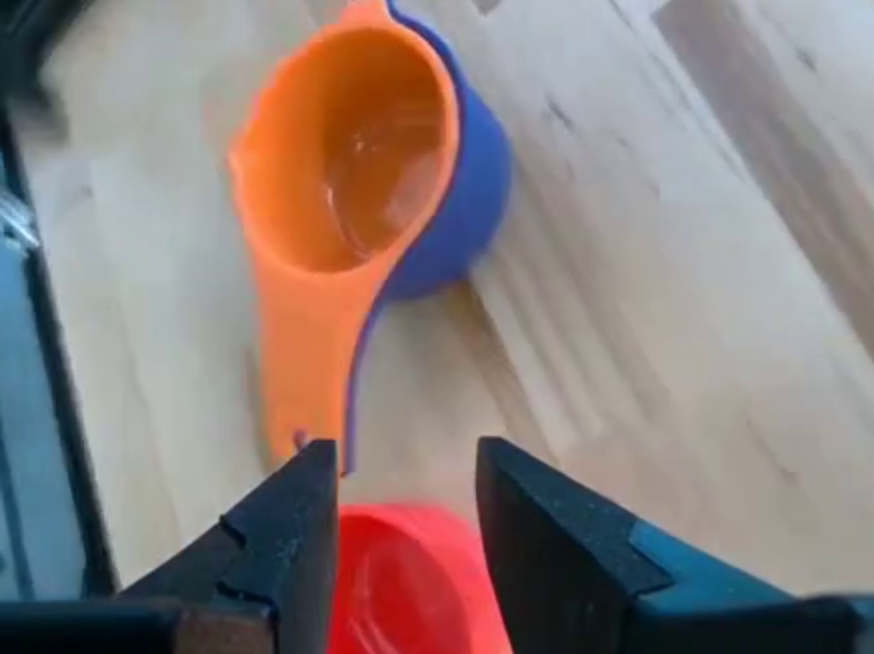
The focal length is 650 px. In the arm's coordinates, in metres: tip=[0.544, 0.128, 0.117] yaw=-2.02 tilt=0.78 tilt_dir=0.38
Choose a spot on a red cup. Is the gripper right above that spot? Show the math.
Red cup: pixel (417, 645)
Where the gripper would land: (603, 455)
Gap right in the picture ≈ -0.064 m
Gap up in the picture ≈ -0.067 m
Picture right, in the arm's axes = (cos(yaw), sin(yaw)) = (cos(-2.02), sin(-2.02)) = (-0.434, -0.901)
Picture up, in the arm's axes = (-sin(yaw), cos(yaw)) = (0.901, -0.434)
Move = gap right × picture right + gap up × picture up = -0.064 × (-0.434, -0.901) + (-0.067) × (0.901, -0.434) = (-0.033, 0.087) m
Target = tip + move = (0.544, 0.128) + (-0.033, 0.087) = (0.511, 0.215) m
Length of the move = √((-0.033)² + 0.087²) = 0.093 m
Lined up (within 0.02 m)? 0.093 ≥ 0.02, so no
